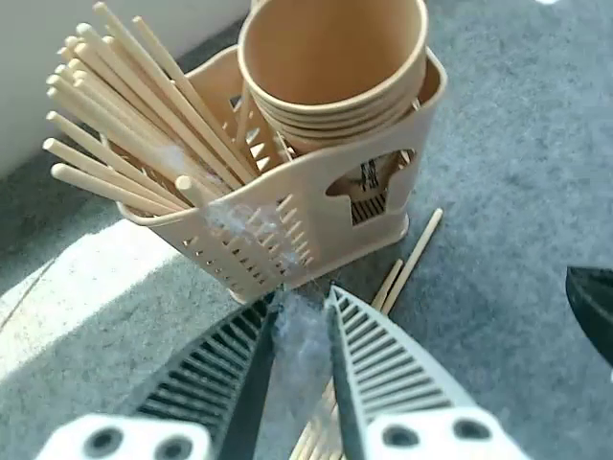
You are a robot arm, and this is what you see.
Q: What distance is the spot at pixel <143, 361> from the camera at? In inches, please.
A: 12.5 in
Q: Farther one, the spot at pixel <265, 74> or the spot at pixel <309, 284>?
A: the spot at pixel <309, 284>
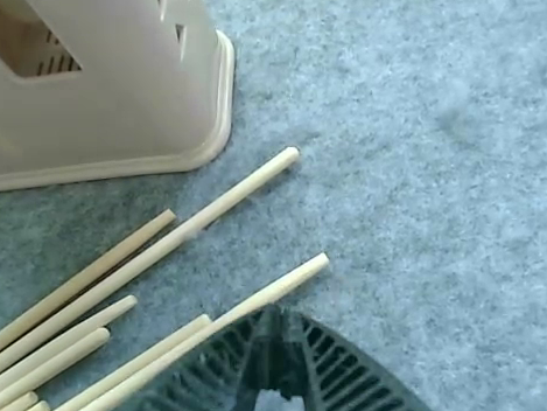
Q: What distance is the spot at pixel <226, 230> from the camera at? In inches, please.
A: 7.7 in
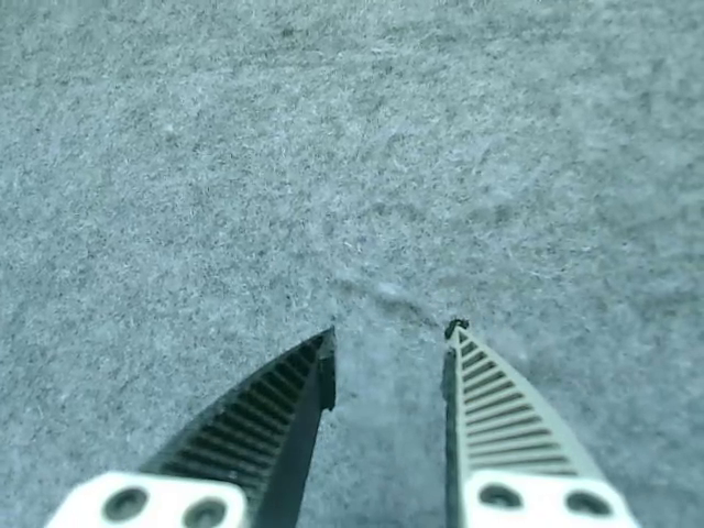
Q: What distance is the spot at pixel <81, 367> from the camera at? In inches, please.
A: 7.7 in
